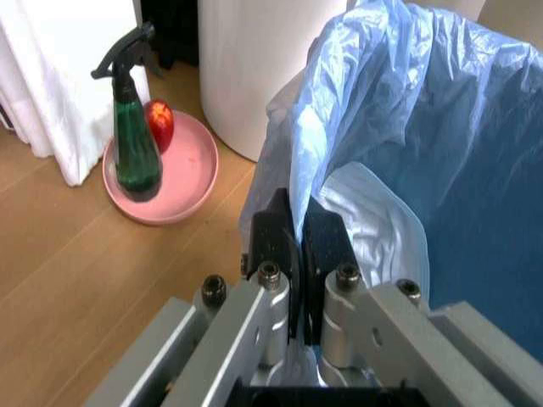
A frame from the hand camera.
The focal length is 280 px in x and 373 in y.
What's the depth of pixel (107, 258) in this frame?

45.6 centimeters

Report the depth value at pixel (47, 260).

43.3 centimeters

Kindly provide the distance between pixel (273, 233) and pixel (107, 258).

45.1 centimeters

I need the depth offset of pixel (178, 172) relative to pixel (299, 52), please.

11.7 centimeters

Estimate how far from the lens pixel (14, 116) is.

45.6 centimeters

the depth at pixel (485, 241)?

22.2 centimeters

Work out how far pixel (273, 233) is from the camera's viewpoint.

10.3 centimeters

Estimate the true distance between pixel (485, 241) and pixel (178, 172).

49.7 centimeters

